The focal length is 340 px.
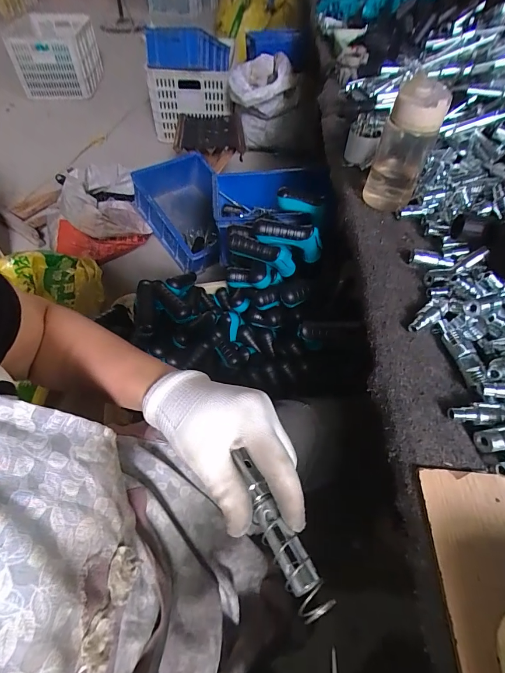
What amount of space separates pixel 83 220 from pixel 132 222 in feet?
0.58

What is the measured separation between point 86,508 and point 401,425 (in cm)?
26.4

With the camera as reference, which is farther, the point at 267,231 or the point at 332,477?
the point at 267,231

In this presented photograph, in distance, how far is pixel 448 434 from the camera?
0.31 m

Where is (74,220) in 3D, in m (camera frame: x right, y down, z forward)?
(-0.647, -0.422, 1.256)

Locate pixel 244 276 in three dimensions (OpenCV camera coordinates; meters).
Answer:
(-0.018, -0.124, 0.715)

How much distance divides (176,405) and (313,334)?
13.02 inches

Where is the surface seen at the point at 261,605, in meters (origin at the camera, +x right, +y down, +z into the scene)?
(0.013, 0.401, 0.515)

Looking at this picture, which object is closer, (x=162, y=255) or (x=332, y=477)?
(x=332, y=477)

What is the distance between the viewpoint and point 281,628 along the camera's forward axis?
0.54m

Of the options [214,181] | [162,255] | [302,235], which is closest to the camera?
[302,235]

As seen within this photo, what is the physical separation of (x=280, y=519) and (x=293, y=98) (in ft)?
6.08

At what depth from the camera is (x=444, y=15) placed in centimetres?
76.5

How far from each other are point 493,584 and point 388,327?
236 millimetres

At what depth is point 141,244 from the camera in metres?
1.41

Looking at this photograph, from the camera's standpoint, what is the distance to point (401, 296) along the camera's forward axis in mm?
419

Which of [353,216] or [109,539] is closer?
[109,539]

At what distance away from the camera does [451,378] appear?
0.35 meters

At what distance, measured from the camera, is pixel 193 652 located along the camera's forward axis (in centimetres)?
34.6

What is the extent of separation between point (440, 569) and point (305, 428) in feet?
0.89

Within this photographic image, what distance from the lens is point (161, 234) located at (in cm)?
136.7

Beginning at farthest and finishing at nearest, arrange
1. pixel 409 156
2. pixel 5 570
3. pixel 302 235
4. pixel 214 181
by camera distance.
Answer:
pixel 214 181 → pixel 302 235 → pixel 409 156 → pixel 5 570

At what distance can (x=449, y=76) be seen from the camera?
0.67 m
